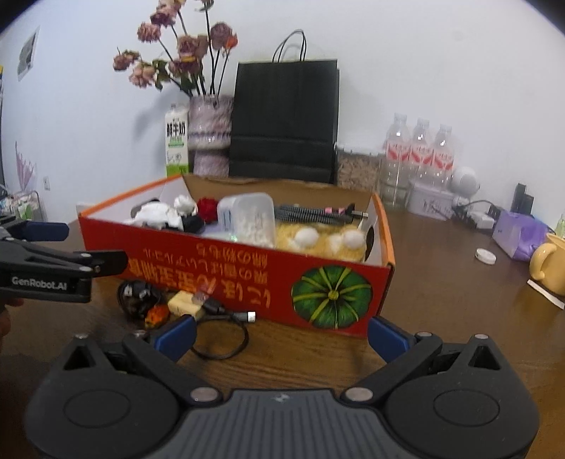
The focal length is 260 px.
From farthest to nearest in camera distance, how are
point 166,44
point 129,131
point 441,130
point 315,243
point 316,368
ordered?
point 129,131, point 166,44, point 441,130, point 315,243, point 316,368

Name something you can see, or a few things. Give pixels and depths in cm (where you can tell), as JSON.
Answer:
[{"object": "red box", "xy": [247, 268], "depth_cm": 19.7}, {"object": "loose cable", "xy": [246, 337]}]

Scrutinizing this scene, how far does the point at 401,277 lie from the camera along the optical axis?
295 millimetres

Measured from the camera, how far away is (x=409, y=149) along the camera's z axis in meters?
0.585

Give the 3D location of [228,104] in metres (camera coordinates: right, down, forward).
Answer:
(-0.140, -0.332, 0.632)

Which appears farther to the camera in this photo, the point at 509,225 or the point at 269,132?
the point at 269,132

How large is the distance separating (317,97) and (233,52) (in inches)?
13.27

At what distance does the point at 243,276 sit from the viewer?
0.201m

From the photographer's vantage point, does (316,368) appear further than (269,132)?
No

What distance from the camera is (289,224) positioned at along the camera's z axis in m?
0.269

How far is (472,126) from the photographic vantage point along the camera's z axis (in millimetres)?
542

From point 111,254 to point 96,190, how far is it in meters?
1.146

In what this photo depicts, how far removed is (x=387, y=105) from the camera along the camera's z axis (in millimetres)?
602

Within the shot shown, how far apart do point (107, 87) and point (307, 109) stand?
0.882 meters

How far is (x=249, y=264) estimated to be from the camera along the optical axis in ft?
0.639

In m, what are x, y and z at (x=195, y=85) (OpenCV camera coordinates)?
(-0.231, -0.390, 0.604)

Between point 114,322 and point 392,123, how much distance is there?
713 millimetres

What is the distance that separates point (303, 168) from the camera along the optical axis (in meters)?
0.611
